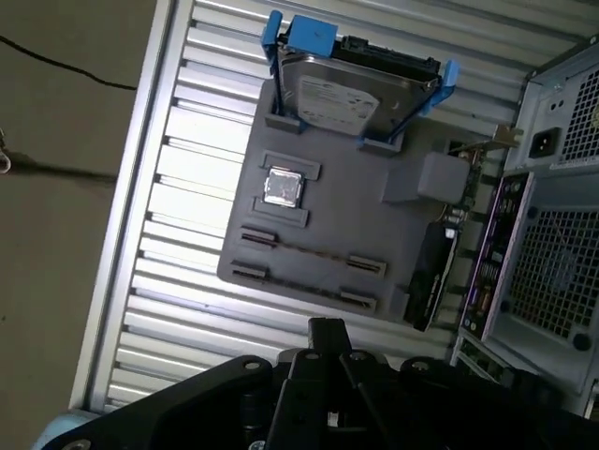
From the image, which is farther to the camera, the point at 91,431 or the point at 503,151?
the point at 503,151

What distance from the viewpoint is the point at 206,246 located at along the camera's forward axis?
0.378 metres

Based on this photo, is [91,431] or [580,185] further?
[580,185]

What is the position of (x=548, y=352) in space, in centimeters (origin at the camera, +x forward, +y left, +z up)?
(25.2, -17.2, -8.5)

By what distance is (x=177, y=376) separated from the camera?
0.385 m

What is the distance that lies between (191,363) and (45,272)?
103.1 cm

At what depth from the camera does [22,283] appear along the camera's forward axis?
1.156m

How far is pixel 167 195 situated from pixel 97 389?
21.5cm

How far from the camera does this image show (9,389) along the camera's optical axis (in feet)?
3.900

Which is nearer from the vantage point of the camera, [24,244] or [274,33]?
[274,33]

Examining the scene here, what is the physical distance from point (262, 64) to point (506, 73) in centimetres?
24.7

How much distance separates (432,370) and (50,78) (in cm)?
141.3

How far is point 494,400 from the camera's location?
0.088 metres

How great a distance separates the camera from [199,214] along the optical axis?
37.6 centimetres

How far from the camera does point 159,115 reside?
0.369 m

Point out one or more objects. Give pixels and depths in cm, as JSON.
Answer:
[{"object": "ram", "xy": [309, 254], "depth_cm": 37.0}, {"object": "grey parts holder", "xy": [346, 211], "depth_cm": 36.9}]

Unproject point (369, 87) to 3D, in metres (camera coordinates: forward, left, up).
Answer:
(0.238, -0.044, 0.091)

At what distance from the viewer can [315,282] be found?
1.220 feet
